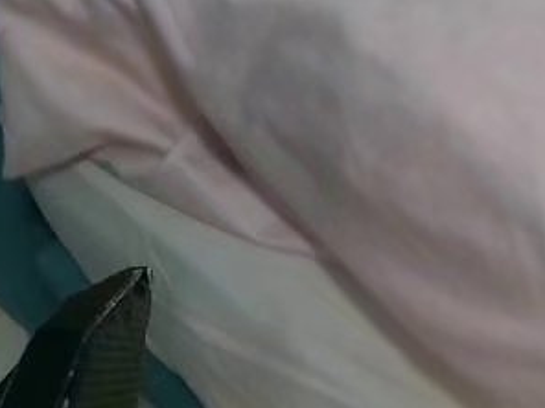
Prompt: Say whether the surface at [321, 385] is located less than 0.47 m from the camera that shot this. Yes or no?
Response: yes

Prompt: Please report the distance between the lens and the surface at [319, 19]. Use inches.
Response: Around 11.6 in.

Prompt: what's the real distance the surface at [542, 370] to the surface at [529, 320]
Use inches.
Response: I'd say 0.8 in.

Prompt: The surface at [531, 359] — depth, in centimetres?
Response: The camera is 26.3 cm from the surface at [531, 359].

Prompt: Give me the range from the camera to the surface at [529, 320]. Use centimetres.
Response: About 25.9 cm from the camera.

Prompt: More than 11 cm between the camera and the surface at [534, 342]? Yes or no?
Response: yes

